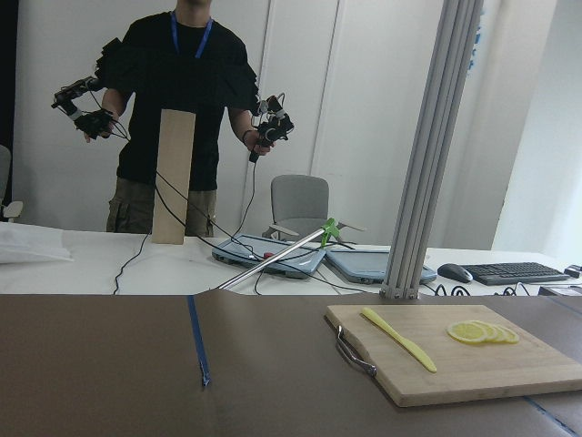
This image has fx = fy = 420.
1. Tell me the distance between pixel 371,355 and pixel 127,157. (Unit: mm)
The vector from pixel 371,355 to pixel 127,157 has a length of 1275 millimetres.
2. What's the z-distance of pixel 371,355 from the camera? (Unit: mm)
The range from the camera to pixel 371,355 is 565 millimetres.
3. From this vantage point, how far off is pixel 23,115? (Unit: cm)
From where the picture was taken, pixel 23,115 is about 221.4 centimetres away.
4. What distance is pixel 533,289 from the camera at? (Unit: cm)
Pixel 533,289 is at a depth of 134.3 centimetres.
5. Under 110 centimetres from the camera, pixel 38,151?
No
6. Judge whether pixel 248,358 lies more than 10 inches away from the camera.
Yes
